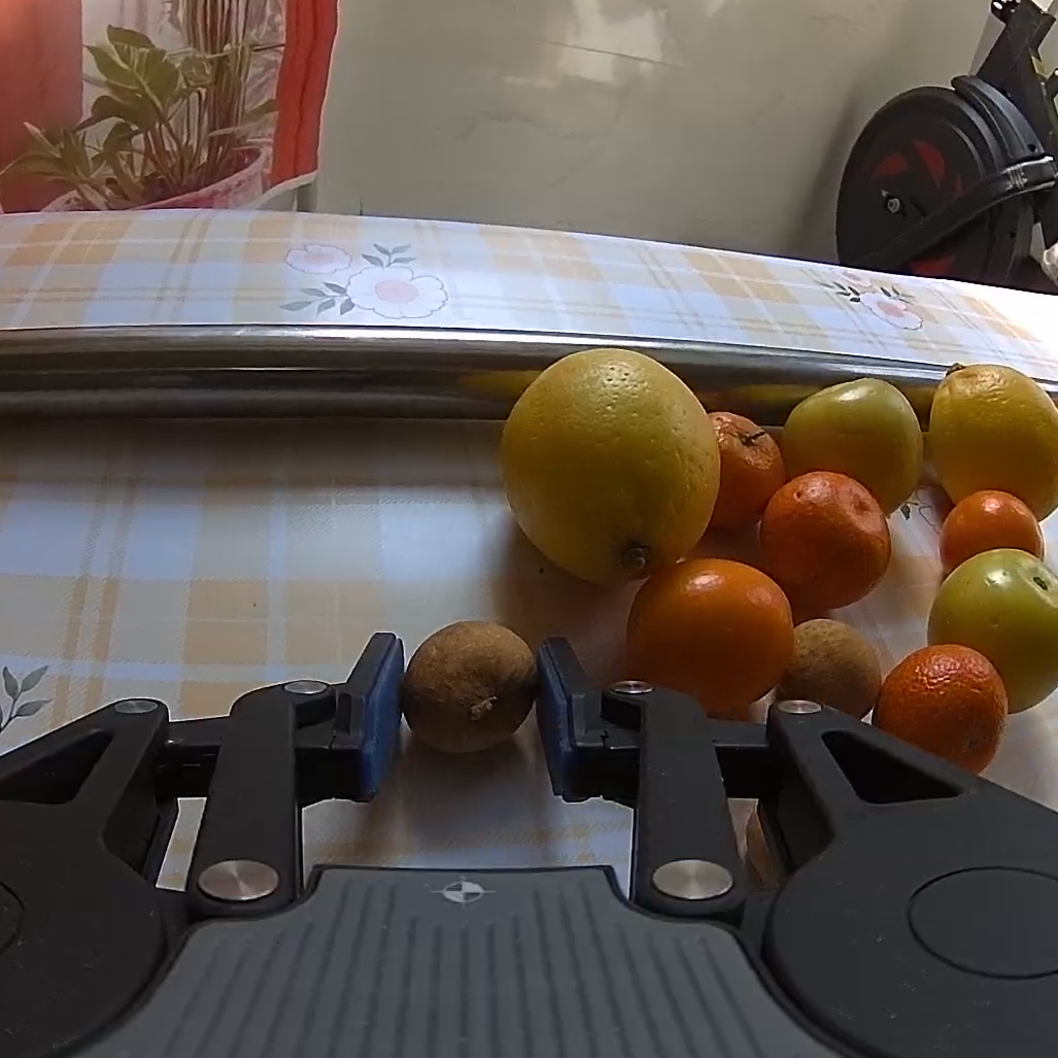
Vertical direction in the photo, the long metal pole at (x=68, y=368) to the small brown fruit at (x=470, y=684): down.
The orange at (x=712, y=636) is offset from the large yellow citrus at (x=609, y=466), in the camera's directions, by 0.9in to the right, 1.4in down and 0.3in back.
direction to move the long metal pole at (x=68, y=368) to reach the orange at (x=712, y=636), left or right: right
